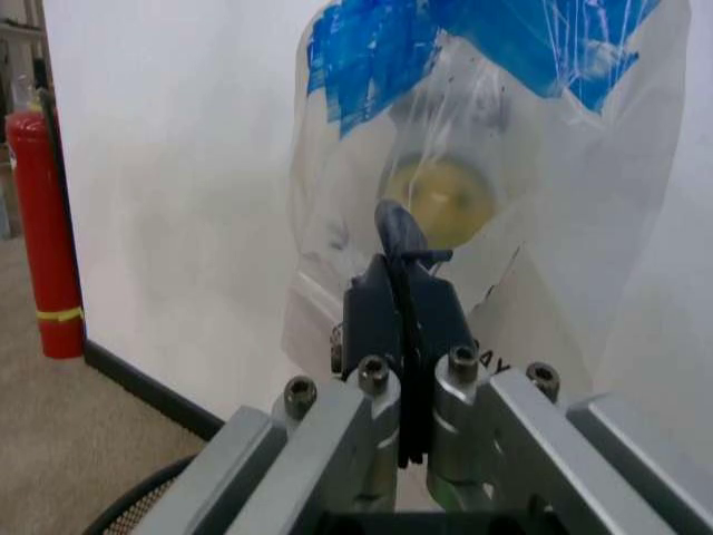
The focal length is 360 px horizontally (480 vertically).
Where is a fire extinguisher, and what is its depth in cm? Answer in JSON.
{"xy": [45, 223], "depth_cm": 79.0}
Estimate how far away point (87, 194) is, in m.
0.735
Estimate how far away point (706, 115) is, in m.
0.312
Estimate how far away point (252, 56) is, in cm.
50.0
